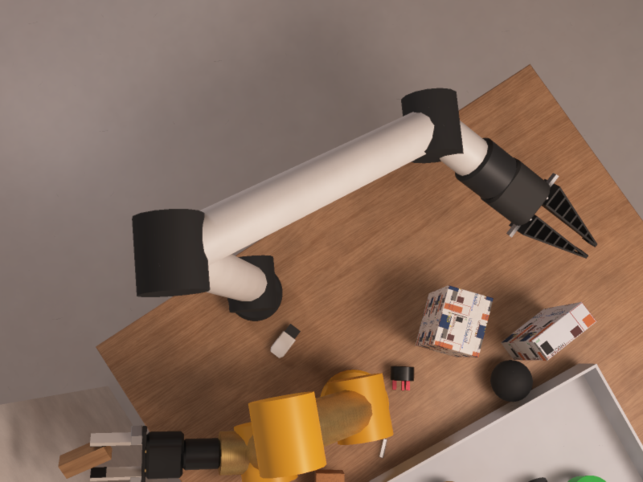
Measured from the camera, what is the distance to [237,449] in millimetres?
1190

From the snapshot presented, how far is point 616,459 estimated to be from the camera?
1.321 m

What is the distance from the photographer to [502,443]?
131.6 cm

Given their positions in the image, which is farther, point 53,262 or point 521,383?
point 53,262

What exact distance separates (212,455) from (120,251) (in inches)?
44.24

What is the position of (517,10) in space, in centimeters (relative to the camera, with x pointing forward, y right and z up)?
(236.1, 57.4, 67.5)

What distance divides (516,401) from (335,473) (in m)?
0.311

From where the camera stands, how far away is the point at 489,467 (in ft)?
4.295

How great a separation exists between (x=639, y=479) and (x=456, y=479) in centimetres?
30.3

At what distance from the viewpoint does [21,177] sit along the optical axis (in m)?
2.217

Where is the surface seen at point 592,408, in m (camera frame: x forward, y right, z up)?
(1.331, 0.448, -0.277)

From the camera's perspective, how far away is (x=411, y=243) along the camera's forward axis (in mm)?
1358

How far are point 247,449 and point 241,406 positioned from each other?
129 millimetres

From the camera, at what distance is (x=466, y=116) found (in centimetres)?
139.4

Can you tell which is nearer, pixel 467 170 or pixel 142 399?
pixel 467 170

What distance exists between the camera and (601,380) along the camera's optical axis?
1272 millimetres

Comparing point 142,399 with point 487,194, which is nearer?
point 487,194
